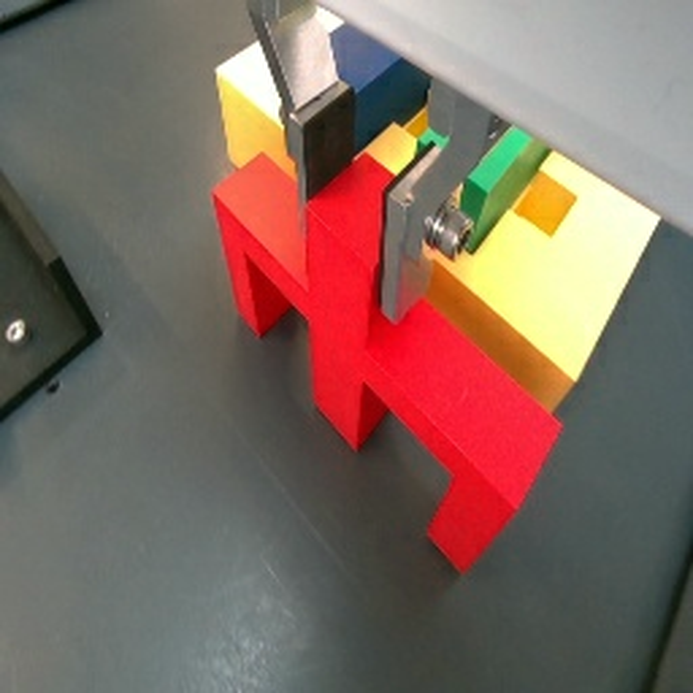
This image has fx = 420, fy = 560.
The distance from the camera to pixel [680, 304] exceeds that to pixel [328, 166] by 11.2 centimeters.
